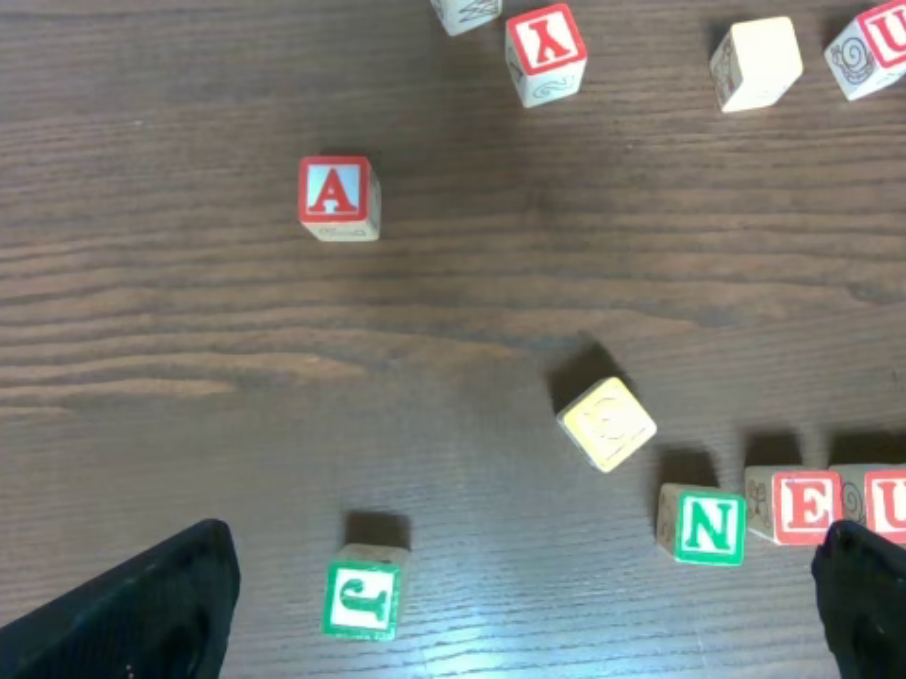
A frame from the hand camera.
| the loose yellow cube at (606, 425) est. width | 1.3 inches |
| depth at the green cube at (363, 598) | 9.8 inches |
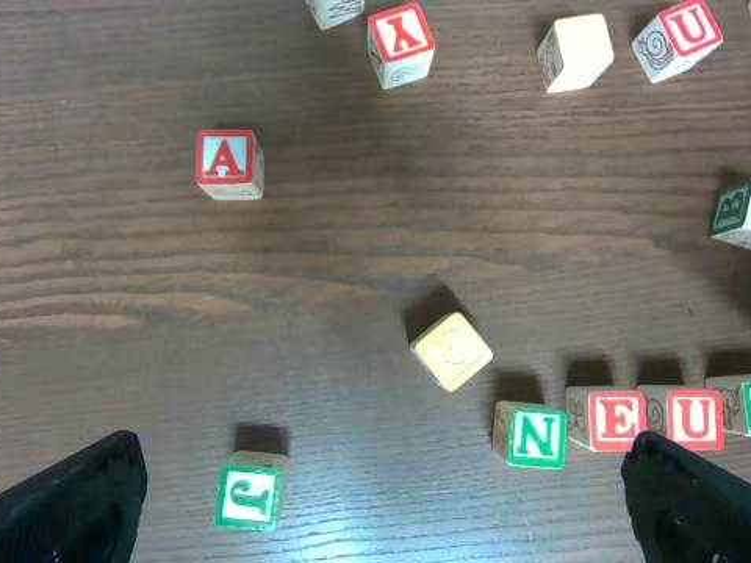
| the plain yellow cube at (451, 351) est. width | 1.3 inches |
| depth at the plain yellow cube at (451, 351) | 10.3 inches |
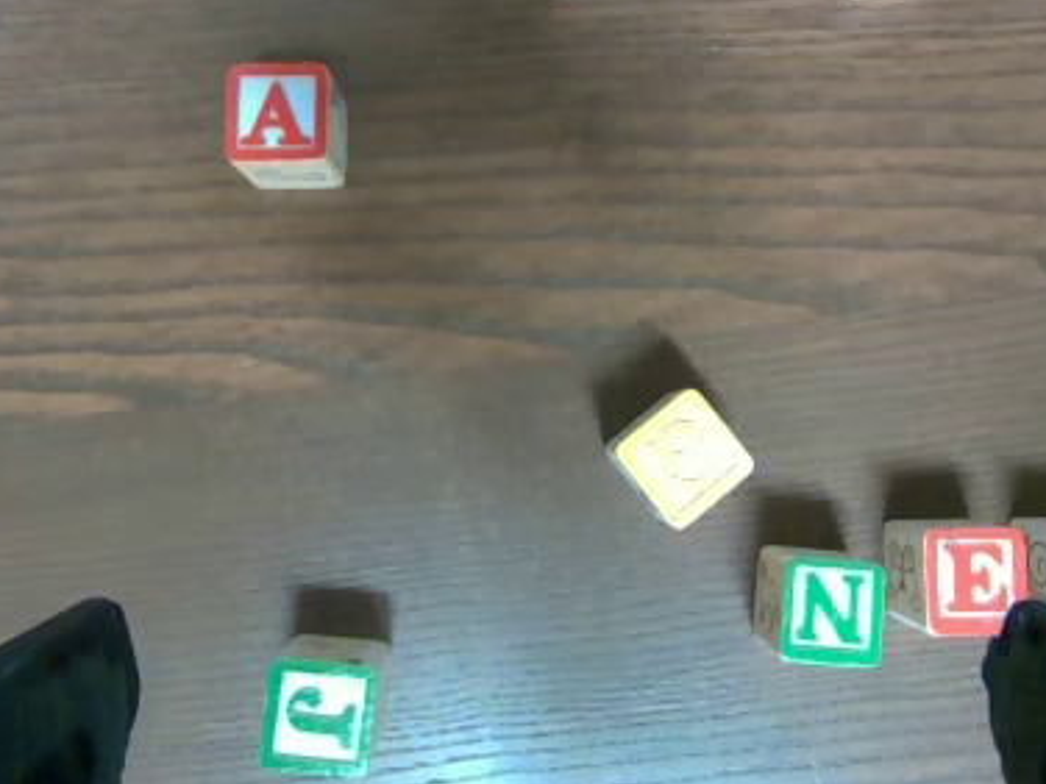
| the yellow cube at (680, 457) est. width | 1.3 inches |
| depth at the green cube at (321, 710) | 9.8 inches |
